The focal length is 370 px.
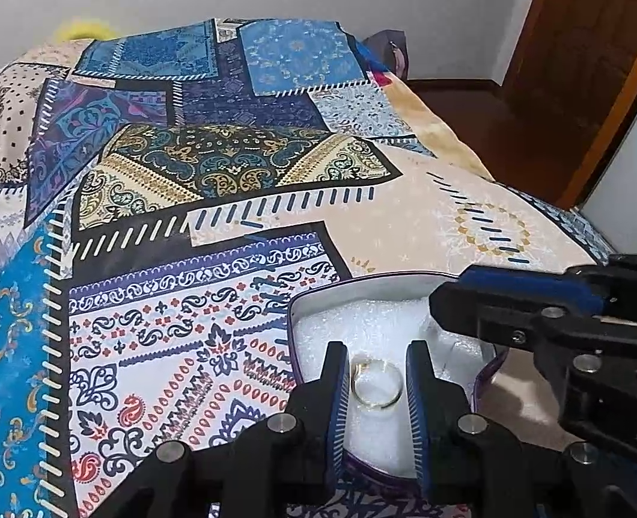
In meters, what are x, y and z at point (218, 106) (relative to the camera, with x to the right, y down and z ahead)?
(-0.151, -0.217, 0.492)

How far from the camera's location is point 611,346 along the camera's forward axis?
6.8cm

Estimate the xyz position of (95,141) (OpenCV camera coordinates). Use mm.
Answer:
(-213, -107, 289)

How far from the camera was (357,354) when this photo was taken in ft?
0.510

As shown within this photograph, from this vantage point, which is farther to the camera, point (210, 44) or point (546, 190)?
point (546, 190)

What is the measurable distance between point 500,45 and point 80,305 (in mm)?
2247

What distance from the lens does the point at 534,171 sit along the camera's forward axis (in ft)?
4.693

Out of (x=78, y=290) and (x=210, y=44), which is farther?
(x=210, y=44)

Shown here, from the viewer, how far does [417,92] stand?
1736 millimetres

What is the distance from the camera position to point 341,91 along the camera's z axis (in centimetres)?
54.8

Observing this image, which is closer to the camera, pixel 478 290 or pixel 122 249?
pixel 478 290

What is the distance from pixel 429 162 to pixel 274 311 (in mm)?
188

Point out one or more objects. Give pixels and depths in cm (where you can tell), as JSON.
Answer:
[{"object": "wooden door", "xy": [608, 23], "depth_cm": 101.1}, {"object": "gold ring", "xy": [375, 384]}, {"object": "purple-rimmed jewelry box", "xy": [318, 306], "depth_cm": 16.8}, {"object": "patchwork bedspread", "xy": [198, 233], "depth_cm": 21.9}]

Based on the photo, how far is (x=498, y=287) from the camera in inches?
4.44

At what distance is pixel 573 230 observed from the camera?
0.777ft

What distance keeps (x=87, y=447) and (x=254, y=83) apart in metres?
0.543

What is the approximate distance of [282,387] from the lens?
169 millimetres

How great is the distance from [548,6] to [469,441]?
82.46 inches
